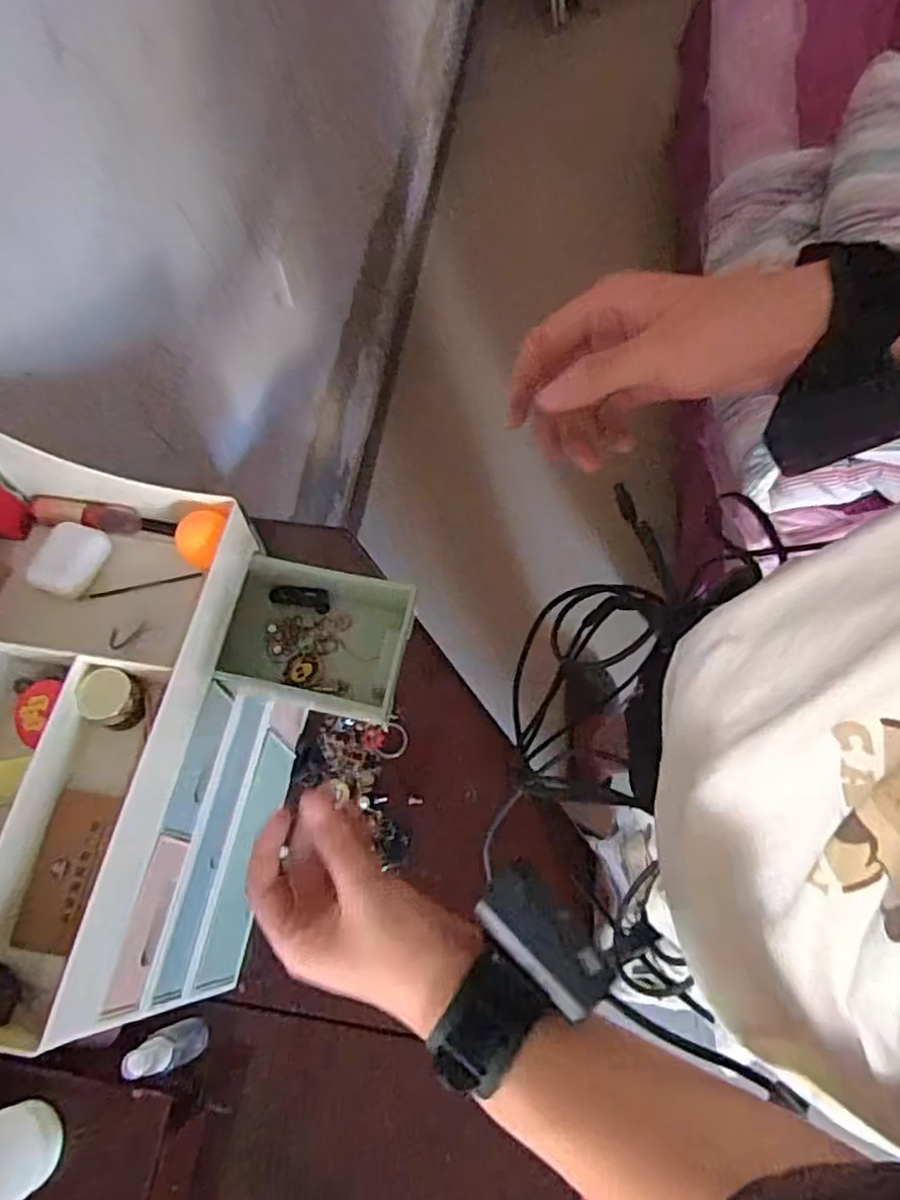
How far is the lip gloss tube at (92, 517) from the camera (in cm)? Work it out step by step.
Opposite edges: (29, 508), (142, 523)
Actual span ≈ 8.3 cm
Apparent span = √((142 - 29)² + (523 - 508)²) = 114 px
Focal length ≈ 670 px
Depth = focal length × actual span / apparent span = 670 × 8.3 / 114 = 48.8 cm
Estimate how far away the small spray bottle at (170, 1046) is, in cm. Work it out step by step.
Opposite edges: (120, 1070), (209, 1031)
Actual span ≈ 7.7 cm
Apparent span = √((209 - 120)² + (1070 - 1031)²) = 97 px
Depth = focal length × actual span / apparent span = 670 × 7.7 / 97 = 53.2 cm
